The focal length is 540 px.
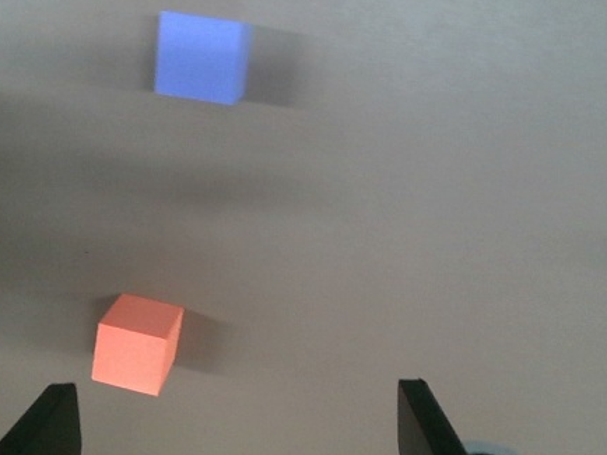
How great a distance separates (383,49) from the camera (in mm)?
433

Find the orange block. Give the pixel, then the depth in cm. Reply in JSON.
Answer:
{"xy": [136, 342], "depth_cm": 47.2}

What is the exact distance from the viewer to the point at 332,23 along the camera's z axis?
42.7 centimetres

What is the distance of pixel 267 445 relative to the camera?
57.9 cm

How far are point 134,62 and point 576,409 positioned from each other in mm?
523

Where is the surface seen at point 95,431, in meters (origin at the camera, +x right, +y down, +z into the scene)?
(-0.225, 0.220, 0.585)

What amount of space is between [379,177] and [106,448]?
41.7cm

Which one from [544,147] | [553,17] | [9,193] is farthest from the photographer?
[9,193]

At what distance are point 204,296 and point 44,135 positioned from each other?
0.686 feet

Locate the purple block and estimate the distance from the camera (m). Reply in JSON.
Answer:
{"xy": [202, 55], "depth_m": 0.384}

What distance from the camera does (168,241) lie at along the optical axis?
1.647ft

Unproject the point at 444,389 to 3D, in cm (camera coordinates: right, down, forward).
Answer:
(13.6, 15.7, 54.4)

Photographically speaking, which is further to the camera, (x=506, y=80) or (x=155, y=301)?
(x=155, y=301)

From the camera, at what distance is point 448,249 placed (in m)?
0.492

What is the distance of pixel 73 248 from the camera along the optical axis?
1.669 ft

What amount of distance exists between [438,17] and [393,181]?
13.8cm

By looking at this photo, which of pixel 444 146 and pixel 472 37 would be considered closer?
pixel 472 37

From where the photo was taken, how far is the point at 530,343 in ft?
1.711

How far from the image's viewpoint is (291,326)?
1.730ft
